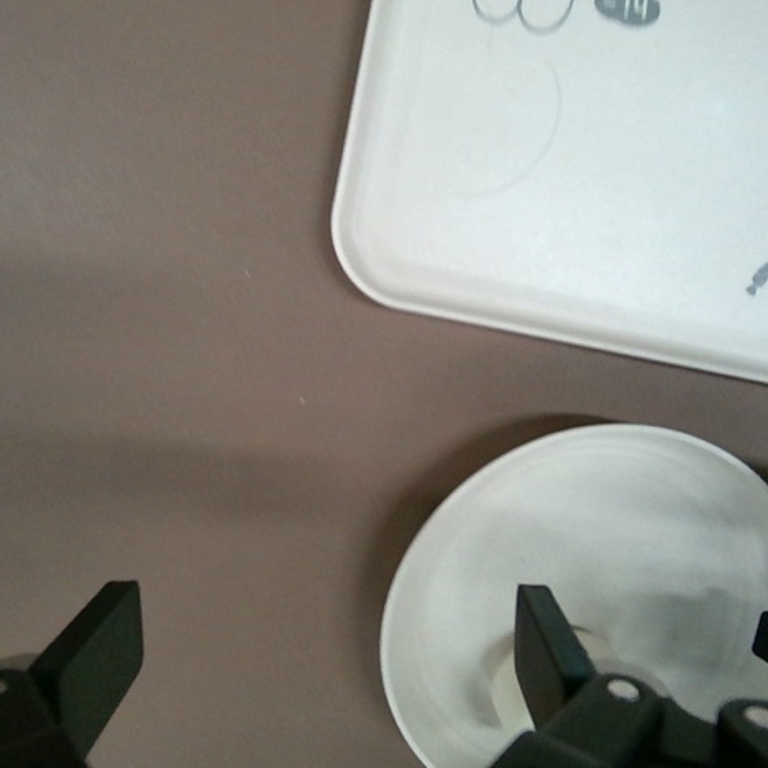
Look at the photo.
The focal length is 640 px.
[request] If the fingertips moved straight toward the plate @ (611, 532) and could travel 8cm, would they fall short of it?
[reply] Yes
[request] In the wrist camera's frame, what's the left/right, up/down and forward/back translation from the bun @ (499, 683) to the plate @ (611, 532)?
[reply] Right by 5.1cm, up by 7.5cm, back by 0.8cm
